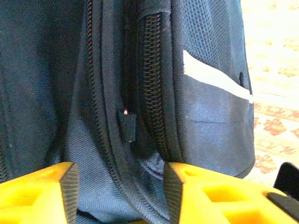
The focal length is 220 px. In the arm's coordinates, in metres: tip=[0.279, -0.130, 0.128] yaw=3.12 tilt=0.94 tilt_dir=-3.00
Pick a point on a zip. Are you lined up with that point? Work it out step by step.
Zip: pixel (151, 85)
Spot straight below the gripper: (116, 167)
Gap right in the image: about 0.015 m
Gap up in the image: about 0.035 m
Image right, in the arm's axes = (cos(yaw), sin(yaw)) = (cos(3.12), sin(3.12)) = (-1.000, 0.022)
Image up, in the arm's axes = (-sin(yaw), cos(yaw)) = (-0.022, -1.000)
Move = gap right * image right + gap up * image up = 0.015 * (-1.000, 0.022) + 0.035 * (-0.022, -1.000) = (-0.016, -0.035) m
Target = tip + move = (0.279, -0.130) + (-0.016, -0.035) = (0.263, -0.165) m
Length of the move = sqrt((-0.016)^2 + (-0.035)^2) = 0.038 m
Lined up (within 0.02 m)? 0.038 >= 0.02, so no
